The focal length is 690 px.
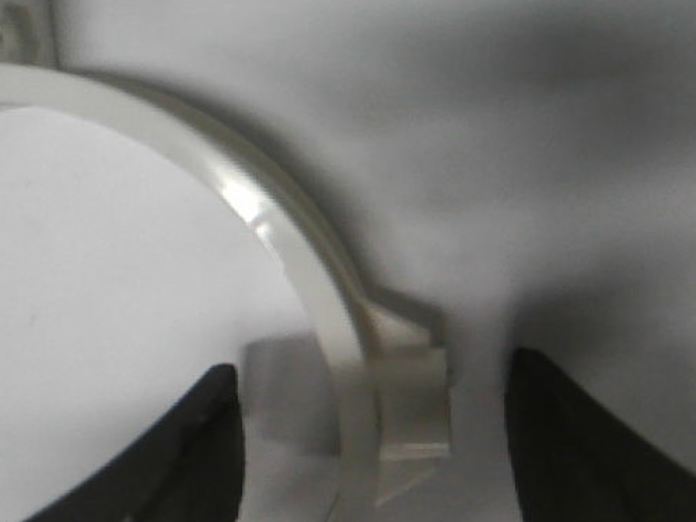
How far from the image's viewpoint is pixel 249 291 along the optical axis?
5.00 inches

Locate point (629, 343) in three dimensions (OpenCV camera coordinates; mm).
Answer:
(49, 14, 120)

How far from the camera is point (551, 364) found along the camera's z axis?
0.11 m

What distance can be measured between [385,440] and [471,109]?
2.21 inches

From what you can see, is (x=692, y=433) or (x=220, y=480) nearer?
(x=220, y=480)

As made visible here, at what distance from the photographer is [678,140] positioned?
0.11 m

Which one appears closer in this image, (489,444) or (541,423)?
(541,423)

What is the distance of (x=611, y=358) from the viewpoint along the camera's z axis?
12.1 cm

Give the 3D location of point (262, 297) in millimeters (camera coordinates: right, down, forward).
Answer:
(-16, 7, 127)

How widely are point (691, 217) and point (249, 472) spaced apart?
0.300 ft

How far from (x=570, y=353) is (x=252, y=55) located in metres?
0.08

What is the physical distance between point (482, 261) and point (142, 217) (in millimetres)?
62

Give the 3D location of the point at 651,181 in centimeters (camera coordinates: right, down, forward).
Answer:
(5.1, -1.3, 11.4)

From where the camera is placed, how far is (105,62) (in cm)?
12.2

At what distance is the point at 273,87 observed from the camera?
0.390ft

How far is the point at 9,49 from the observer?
4.33 inches

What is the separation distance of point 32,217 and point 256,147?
0.04 meters

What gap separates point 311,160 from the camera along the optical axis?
0.12 m

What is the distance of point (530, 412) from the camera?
0.336 feet

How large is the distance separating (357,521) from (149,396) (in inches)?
1.90

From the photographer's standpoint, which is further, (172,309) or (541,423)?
(172,309)
